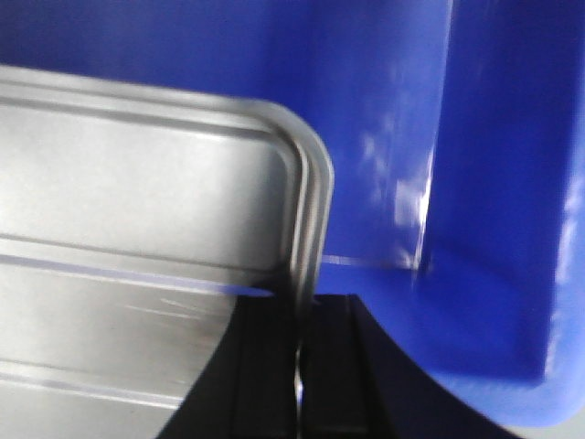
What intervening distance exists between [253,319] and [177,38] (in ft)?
0.848

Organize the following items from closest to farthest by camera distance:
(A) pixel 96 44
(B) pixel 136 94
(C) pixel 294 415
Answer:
(C) pixel 294 415 → (B) pixel 136 94 → (A) pixel 96 44

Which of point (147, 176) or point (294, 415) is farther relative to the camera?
point (147, 176)

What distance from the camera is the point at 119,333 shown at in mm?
118

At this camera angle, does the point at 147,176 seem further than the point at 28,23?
No

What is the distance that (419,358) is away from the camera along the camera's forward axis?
0.466 ft

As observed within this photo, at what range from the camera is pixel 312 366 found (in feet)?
0.280

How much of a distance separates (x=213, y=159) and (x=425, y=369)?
0.293 feet

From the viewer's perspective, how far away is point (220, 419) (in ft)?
0.218

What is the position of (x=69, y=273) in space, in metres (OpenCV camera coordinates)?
(-0.056, 0.018, 0.114)

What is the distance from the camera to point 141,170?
0.107 meters

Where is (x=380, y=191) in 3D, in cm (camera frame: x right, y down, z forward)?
(6.2, -0.8, 31.4)

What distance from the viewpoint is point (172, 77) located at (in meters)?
0.307

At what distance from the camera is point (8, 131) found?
0.352ft

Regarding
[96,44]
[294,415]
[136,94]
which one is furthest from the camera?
[96,44]

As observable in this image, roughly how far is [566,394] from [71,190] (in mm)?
141

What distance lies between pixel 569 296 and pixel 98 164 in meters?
0.129

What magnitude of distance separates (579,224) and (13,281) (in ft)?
0.508

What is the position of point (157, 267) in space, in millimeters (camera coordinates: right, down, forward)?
(-32, 16, 110)

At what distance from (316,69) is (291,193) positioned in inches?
8.85

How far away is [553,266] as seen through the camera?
129mm

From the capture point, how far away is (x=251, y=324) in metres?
0.093

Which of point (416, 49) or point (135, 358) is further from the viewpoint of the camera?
point (416, 49)
